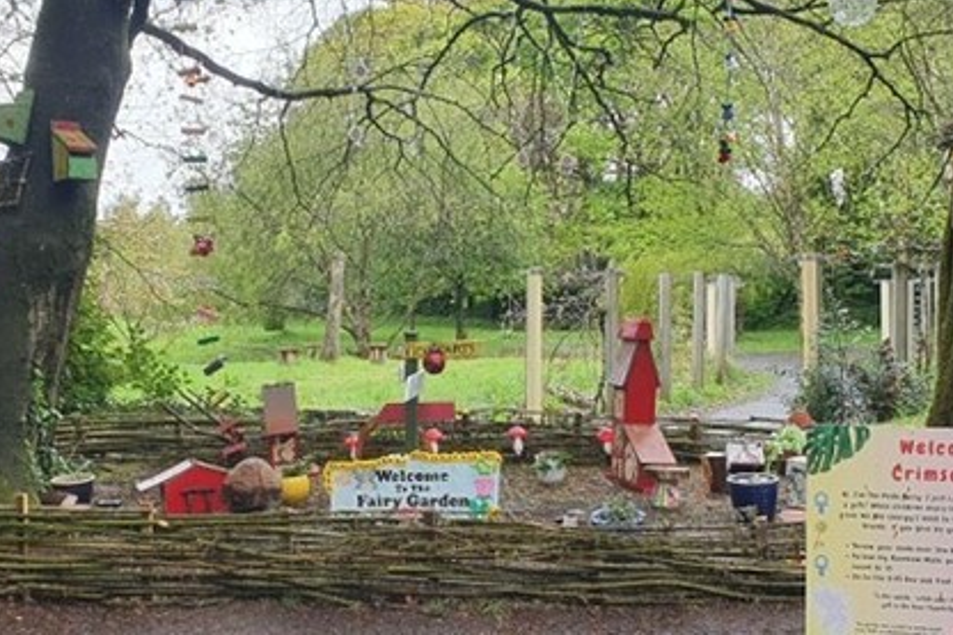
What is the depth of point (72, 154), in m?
4.633
